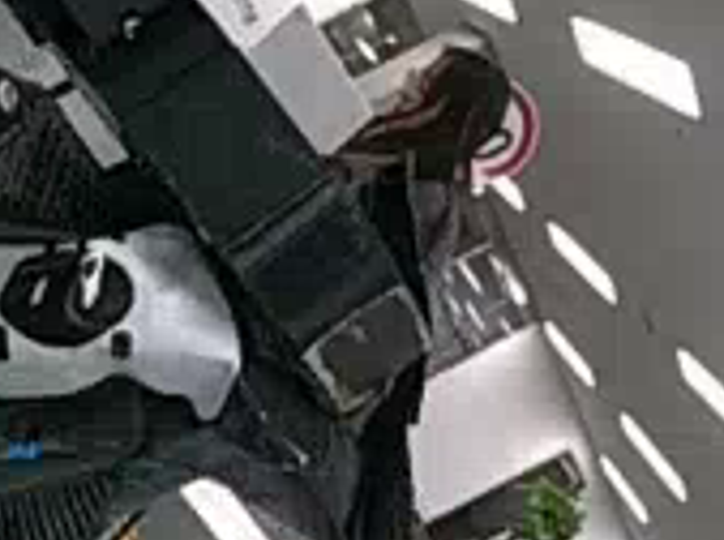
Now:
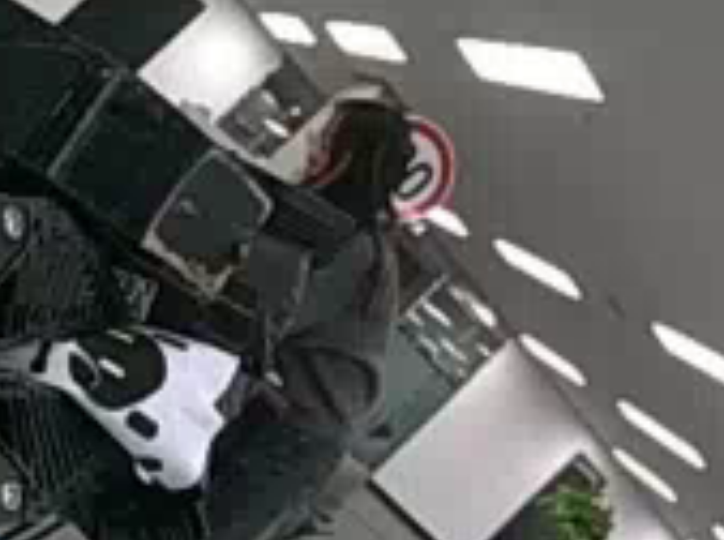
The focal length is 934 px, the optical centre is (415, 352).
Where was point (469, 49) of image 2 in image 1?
[580, 29]
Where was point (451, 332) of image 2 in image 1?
[479, 299]
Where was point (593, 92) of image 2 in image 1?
[691, 107]
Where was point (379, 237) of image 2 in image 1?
[451, 195]
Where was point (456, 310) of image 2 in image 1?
[490, 280]
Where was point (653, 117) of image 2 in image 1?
out of view
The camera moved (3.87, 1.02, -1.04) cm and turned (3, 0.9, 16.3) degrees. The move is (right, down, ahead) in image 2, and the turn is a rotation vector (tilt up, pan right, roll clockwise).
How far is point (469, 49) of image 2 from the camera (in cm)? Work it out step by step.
In image 1: (580, 29)
Lens distortion: small
With the camera's turn undone = (580, 29) rotated by (-3, -0.9, -16.3) degrees = (474, 52)
Parallax in x = 474 - 469 = 5 px, too small to triangulate
Depth: about 465.0 cm
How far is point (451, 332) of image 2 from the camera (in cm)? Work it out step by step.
In image 1: (479, 299)
Lens distortion: small
With the camera's turn undone = (479, 299) rotated by (-3, -0.9, -16.3) degrees = (454, 334)
Parallax in x = 454 - 451 = 3 px, too small to triangulate
Depth: about 759.0 cm
